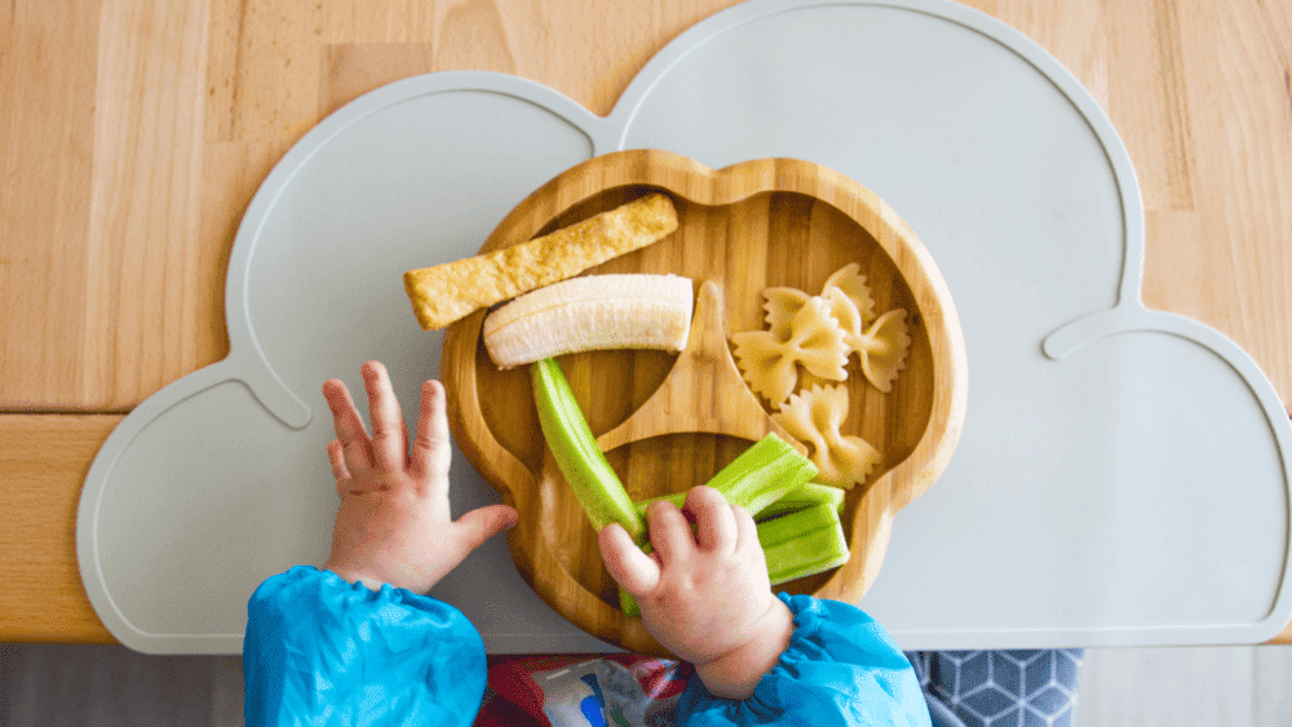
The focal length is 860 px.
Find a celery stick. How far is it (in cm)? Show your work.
Position in the image: (580, 452)
Opposite edges: (534, 363), (637, 541)
Apparent span = sqrt((637 - 534)^2 + (541 - 363)^2) = 206 px
Physical span ≈ 7.5 cm
Distance from the camera = focal length * physical span / apparent span = 860 * 7.5 / 206 = 31.3 cm
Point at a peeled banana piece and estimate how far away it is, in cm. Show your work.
Position in the image: (592, 318)
Opposite edges: (483, 333), (693, 300)
Apparent span = sqrt((693 - 483)^2 + (333 - 300)^2) = 213 px
Physical span ≈ 7.8 cm
Distance from the camera = focal length * physical span / apparent span = 860 * 7.8 / 213 = 31.5 cm
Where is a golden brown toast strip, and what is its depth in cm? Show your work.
Position in the image: (536, 261)
Opposite edges: (412, 305), (676, 212)
Apparent span = sqrt((676 - 412)^2 + (305 - 212)^2) = 280 px
Physical span ≈ 10.4 cm
Distance from the camera = focal length * physical span / apparent span = 860 * 10.4 / 280 = 31.9 cm
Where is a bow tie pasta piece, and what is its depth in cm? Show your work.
Position in the image: (827, 437)
Opposite edges: (799, 394), (861, 481)
Apparent span = sqrt((861 - 799)^2 + (481 - 394)^2) = 107 px
Physical span ≈ 4.0 cm
Distance from the camera = focal length * physical span / apparent span = 860 * 4.0 / 107 = 32.1 cm
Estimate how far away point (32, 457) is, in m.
0.35
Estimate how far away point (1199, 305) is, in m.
0.36
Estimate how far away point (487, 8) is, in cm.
37.3
